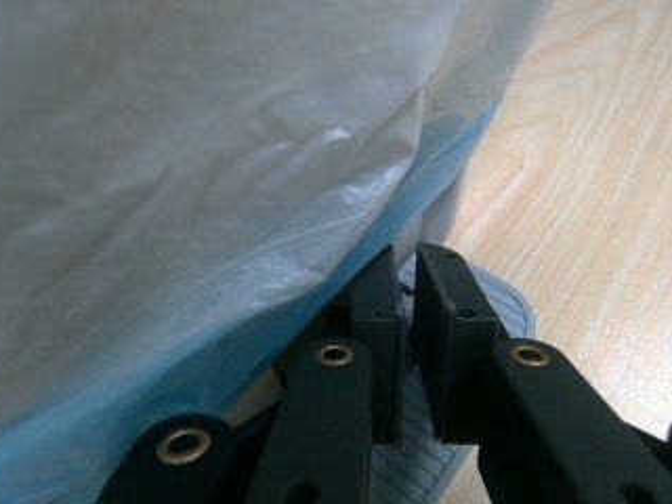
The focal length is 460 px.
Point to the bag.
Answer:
(179, 190)

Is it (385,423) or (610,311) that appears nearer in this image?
(385,423)

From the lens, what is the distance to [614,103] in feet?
0.56

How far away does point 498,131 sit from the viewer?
16.9 centimetres

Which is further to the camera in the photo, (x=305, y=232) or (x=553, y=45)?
(x=553, y=45)

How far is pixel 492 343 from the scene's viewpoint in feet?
0.23

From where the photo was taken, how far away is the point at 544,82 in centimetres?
18.3

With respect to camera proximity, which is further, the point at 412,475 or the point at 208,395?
the point at 412,475

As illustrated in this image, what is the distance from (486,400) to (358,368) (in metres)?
0.02

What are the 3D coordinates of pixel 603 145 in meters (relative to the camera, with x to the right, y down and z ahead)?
(0.097, -0.038, 0.158)

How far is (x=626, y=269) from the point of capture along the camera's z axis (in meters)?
0.13

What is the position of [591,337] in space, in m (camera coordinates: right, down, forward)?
(0.067, 0.022, 0.115)

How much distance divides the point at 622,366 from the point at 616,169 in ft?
0.24

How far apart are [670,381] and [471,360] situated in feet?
0.24

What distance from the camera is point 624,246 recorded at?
0.13 m

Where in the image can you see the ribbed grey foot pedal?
[505, 305]

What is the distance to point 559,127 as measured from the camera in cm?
16.6

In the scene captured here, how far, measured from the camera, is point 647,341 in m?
0.11

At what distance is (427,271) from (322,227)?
0.073 feet
